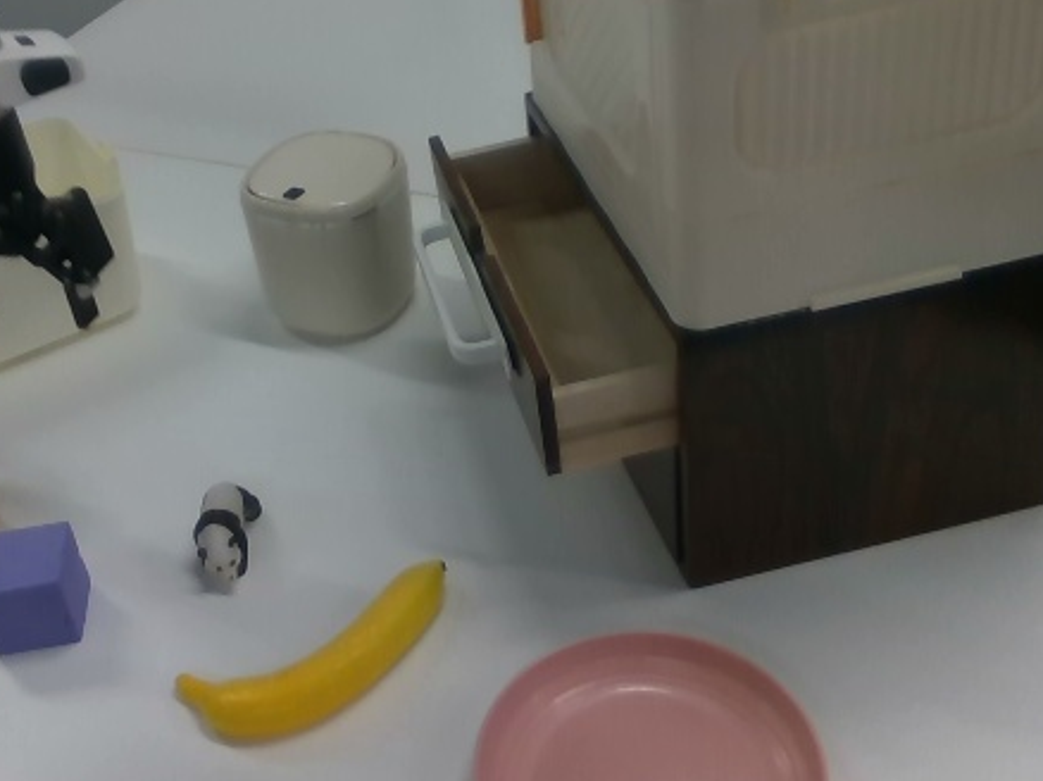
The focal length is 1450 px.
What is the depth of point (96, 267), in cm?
99.0
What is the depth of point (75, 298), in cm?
101.0
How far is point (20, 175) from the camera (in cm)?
97.0
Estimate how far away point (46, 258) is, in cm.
99.1
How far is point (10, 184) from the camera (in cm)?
96.4
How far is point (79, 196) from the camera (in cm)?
98.1
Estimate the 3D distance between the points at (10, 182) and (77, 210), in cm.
4.8
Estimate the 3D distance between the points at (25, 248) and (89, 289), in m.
0.055
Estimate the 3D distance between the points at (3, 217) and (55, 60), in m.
0.118
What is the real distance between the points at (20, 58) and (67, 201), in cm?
10.0
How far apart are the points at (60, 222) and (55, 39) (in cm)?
12.2
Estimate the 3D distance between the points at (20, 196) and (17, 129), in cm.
4.5
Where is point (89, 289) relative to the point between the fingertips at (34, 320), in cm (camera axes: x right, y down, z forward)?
4.6, -2.3, -3.1
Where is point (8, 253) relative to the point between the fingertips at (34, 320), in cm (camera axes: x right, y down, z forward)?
-0.7, -4.8, -4.5
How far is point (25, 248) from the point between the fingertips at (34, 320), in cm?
7.9
